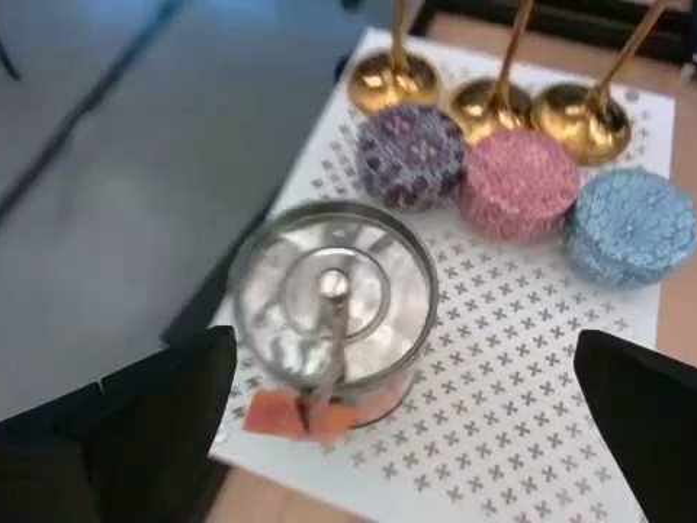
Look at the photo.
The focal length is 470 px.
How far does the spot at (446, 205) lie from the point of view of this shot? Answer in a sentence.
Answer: The estimated depth of the spot at (446, 205) from the camera is 291 mm.
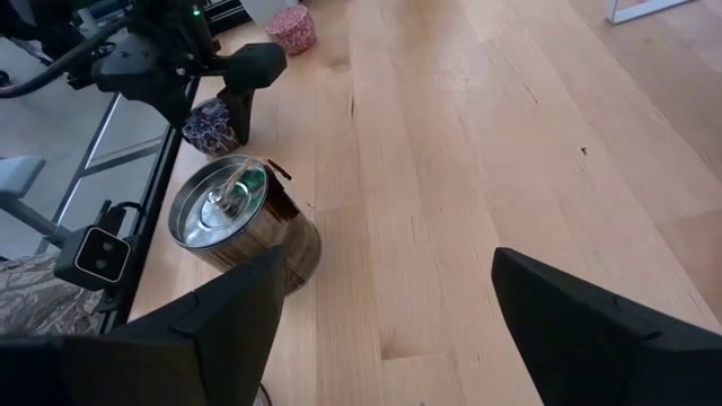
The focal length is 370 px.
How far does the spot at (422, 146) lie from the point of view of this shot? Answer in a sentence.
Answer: The estimated depth of the spot at (422, 146) from the camera is 324 mm.
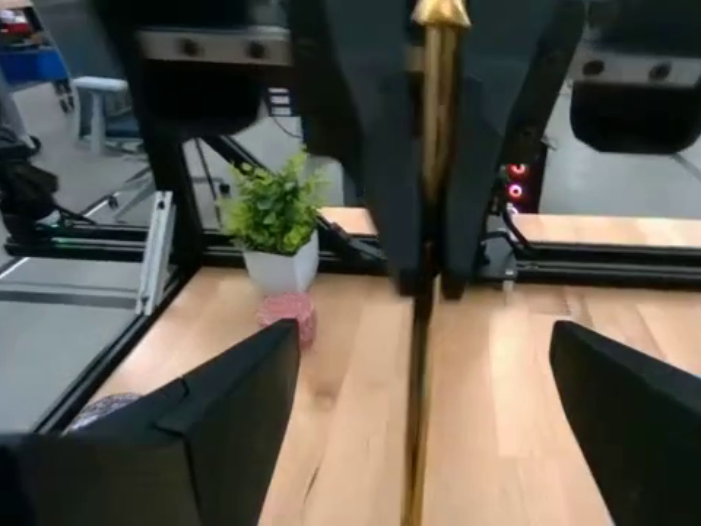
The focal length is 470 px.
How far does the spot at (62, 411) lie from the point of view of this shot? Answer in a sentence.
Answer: The estimated depth of the spot at (62, 411) from the camera is 442 mm.
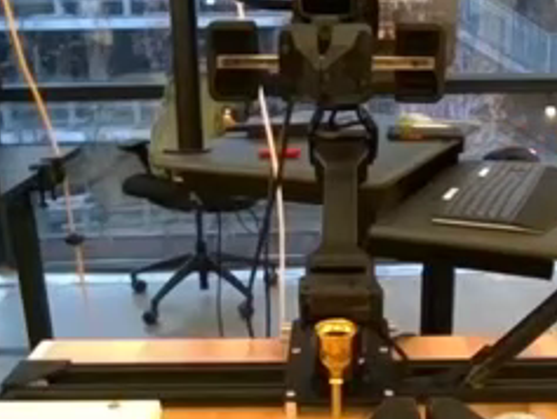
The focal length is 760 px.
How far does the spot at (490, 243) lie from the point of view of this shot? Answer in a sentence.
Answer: The estimated depth of the spot at (490, 243) from the camera is 1170 mm.
